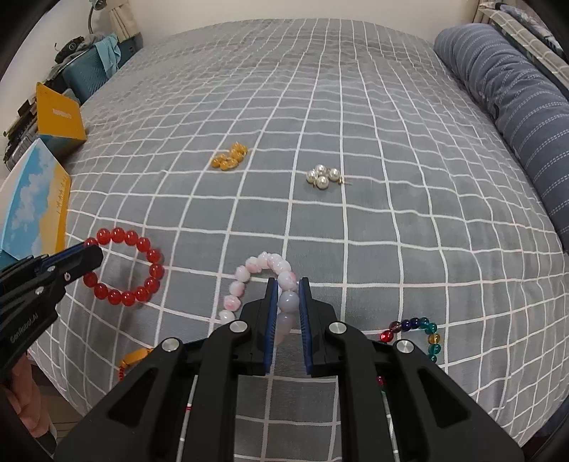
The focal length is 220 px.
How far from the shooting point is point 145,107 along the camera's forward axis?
346mm

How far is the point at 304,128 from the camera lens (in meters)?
0.259

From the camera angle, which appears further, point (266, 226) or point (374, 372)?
point (266, 226)

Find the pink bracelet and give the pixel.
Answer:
(286, 280)

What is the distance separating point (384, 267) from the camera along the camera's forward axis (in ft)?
0.547

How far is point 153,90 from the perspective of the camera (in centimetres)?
40.2

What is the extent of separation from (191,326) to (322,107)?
328mm

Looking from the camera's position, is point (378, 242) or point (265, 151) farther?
point (265, 151)

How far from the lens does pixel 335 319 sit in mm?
89

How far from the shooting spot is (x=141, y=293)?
6.06 inches

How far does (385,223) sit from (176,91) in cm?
49.8

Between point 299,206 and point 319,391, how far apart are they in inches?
6.06

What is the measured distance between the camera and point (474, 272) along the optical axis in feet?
0.522

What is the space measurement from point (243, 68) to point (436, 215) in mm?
506

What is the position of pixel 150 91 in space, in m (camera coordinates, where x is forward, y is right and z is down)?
(0.400, -0.370, -0.370)

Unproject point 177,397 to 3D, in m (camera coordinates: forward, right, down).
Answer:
(0.048, -0.037, 0.053)

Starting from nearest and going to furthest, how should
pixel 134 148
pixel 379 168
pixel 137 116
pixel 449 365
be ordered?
pixel 449 365, pixel 379 168, pixel 134 148, pixel 137 116

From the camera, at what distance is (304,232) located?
0.599 ft
